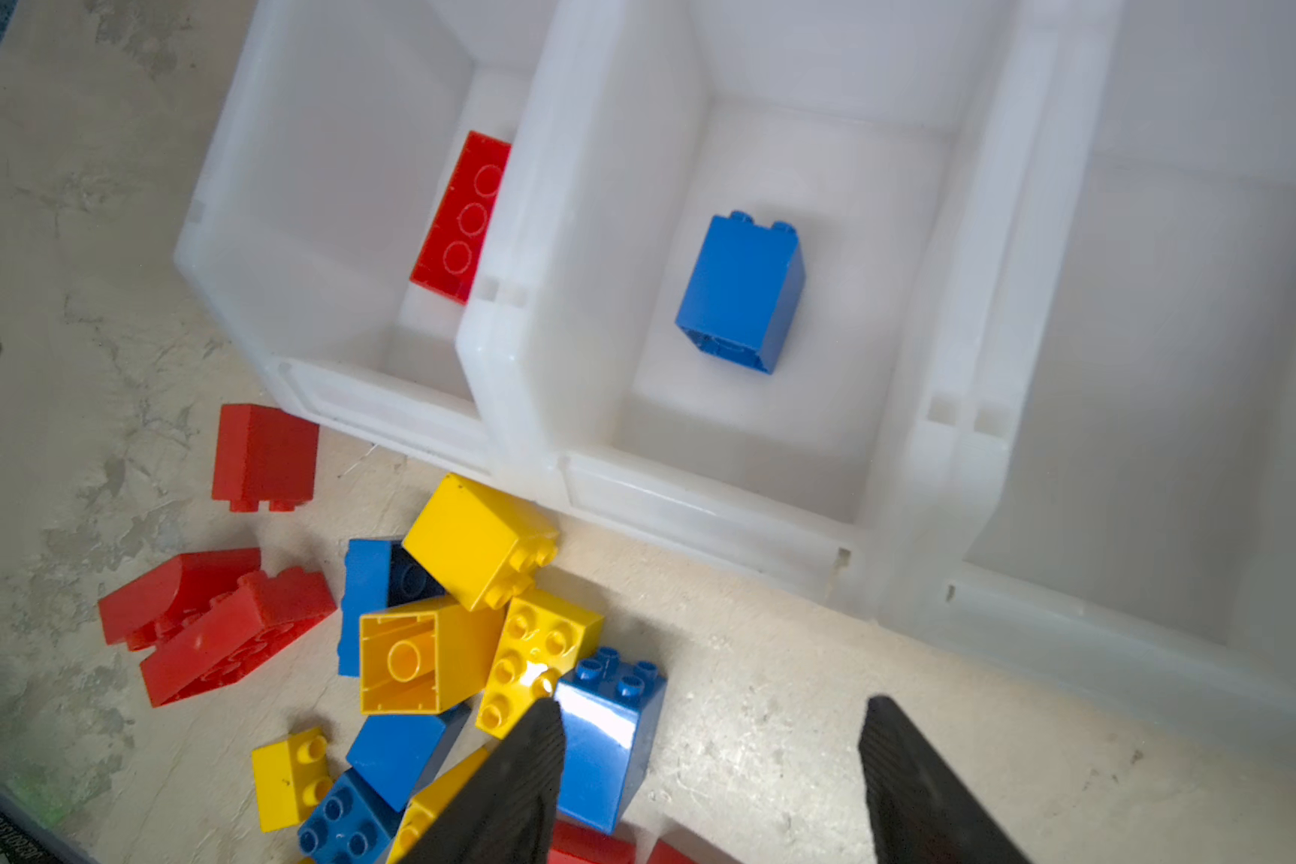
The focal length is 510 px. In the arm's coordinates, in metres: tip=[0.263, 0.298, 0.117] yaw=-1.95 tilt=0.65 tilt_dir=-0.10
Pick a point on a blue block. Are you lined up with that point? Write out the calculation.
Blue block: pixel (739, 292)
Spot straight below the gripper: (763, 625)
Gap right in the image ≈ -0.001 m
Gap up in the image ≈ 0.107 m
Image right, in the arm's axes = (cos(yaw), sin(yaw)) = (cos(-1.95), sin(-1.95)) = (-0.370, -0.929)
Image up, in the arm's axes = (-sin(yaw), cos(yaw)) = (0.929, -0.370)
Move = gap right × image right + gap up × image up = -0.001 × (-0.370, -0.929) + 0.107 × (0.929, -0.370) = (0.100, -0.039) m
New position = tip + move = (0.263, 0.298) + (0.100, -0.039) = (0.363, 0.259) m
Distance to move = √(0.100² + (-0.039)²) = 0.107 m
Lined up (within 0.02 m)? 0.107 ≥ 0.02, so no
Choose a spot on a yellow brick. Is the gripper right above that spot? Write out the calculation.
Yellow brick: pixel (539, 663)
Spot straight below the gripper: (763, 625)
Gap right in the image ≈ -0.083 m
Gap up in the image ≈ -0.011 m
Image right, in the arm's axes = (cos(yaw), sin(yaw)) = (cos(-1.95), sin(-1.95)) = (-0.370, -0.929)
Image up, in the arm's axes = (-sin(yaw), cos(yaw)) = (0.929, -0.370)
Move = gap right × image right + gap up × image up = -0.083 × (-0.370, -0.929) + (-0.011) × (0.929, -0.370) = (0.020, 0.081) m
New position = tip + move = (0.263, 0.298) + (0.020, 0.081) = (0.283, 0.379) m
Distance to move = √(0.020² + 0.081²) = 0.083 m
Lined up (within 0.02 m)? 0.083 ≥ 0.02, so no
